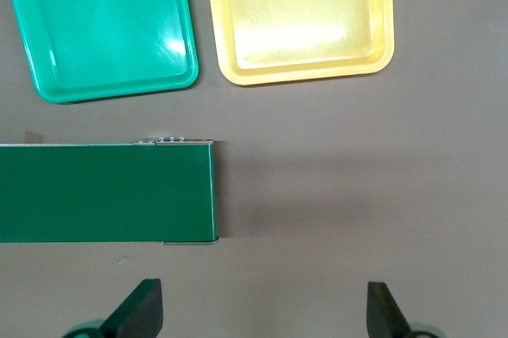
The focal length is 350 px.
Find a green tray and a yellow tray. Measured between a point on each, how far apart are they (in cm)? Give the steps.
Green tray: at (102, 12), depth ≈ 52.8 cm
Yellow tray: at (303, 12), depth ≈ 53.1 cm
Offset across the image ≈ 30.6 cm
Depth offset = 53.1 - 52.8 = 0.3 cm
Distance = √(offset across the image² + depth offset²) = √(30.6² + 0.3²) = 30.6 cm
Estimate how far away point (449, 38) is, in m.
0.54
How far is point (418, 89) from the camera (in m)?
0.56
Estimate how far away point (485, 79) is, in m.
0.56
